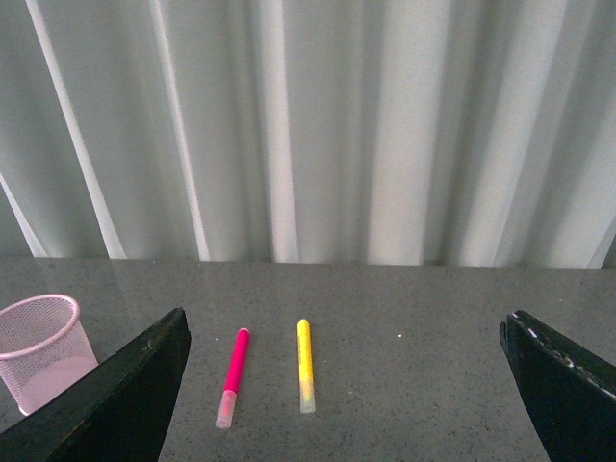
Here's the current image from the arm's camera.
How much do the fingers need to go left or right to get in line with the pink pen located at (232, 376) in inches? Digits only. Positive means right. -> -3.7
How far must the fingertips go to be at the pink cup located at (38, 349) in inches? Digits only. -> 14.6
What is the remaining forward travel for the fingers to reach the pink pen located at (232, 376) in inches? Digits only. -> 8.6
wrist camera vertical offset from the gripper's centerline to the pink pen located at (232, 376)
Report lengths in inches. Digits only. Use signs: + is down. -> 11.2
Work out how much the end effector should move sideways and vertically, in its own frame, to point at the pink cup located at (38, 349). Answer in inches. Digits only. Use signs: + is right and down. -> (-10.2, 7.8)
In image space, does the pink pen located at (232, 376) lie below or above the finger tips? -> below
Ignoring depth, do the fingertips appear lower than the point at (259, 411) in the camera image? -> no
